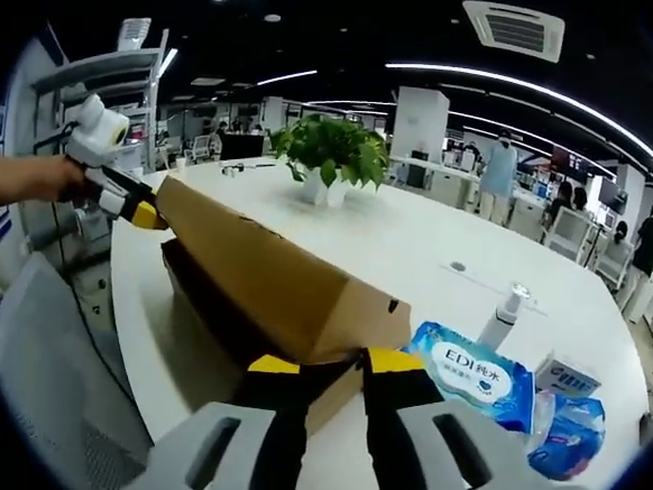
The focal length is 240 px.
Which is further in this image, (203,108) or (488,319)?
(203,108)

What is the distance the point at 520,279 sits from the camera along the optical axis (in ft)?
1.446

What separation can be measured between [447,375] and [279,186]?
0.890 meters

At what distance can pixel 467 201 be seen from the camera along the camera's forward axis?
9.858 ft

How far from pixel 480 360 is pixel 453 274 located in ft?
0.883

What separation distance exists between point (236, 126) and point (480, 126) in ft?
22.228

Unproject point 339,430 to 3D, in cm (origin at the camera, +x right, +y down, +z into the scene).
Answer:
(1.0, 17.6, 17.4)

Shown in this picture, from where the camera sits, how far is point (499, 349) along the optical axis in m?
0.260

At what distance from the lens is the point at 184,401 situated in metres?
0.170

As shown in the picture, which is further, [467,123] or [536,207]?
[467,123]

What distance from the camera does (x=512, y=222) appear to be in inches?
88.48

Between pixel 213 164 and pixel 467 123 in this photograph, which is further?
pixel 467 123

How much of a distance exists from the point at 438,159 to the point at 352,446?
6.083 meters

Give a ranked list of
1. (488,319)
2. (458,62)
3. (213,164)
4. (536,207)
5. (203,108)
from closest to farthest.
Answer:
1. (488,319)
2. (213,164)
3. (536,207)
4. (458,62)
5. (203,108)

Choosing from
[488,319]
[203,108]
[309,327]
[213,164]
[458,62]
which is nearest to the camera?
[309,327]

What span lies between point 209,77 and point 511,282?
6860mm

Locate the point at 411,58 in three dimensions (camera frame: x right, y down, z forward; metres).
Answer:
(1.478, -3.353, 3.062)

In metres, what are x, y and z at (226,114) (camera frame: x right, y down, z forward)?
(-2.858, -3.646, 5.503)

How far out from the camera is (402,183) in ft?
14.844

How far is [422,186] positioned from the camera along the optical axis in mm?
4623

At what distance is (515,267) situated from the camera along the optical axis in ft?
1.623

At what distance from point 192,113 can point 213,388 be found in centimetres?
703.8

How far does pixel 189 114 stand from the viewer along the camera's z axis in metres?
4.932
